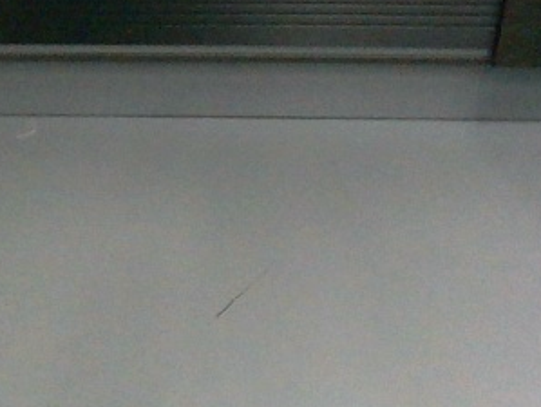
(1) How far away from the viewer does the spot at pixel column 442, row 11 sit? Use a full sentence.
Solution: The camera is separated from the spot at pixel column 442, row 11 by 5.2 feet.
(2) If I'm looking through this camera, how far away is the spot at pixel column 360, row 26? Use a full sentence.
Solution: The z-distance from the camera to the spot at pixel column 360, row 26 is 5.3 feet.
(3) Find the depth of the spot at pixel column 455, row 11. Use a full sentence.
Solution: The camera is separated from the spot at pixel column 455, row 11 by 5.2 feet.
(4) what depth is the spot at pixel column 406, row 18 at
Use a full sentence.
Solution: The distance between the lens and the spot at pixel column 406, row 18 is 5.2 feet.
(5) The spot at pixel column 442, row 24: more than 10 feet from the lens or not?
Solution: No
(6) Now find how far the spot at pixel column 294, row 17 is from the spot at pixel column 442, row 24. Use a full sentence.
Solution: The straight-line distance between the spot at pixel column 442, row 24 and the spot at pixel column 294, row 17 is 1.0 feet.
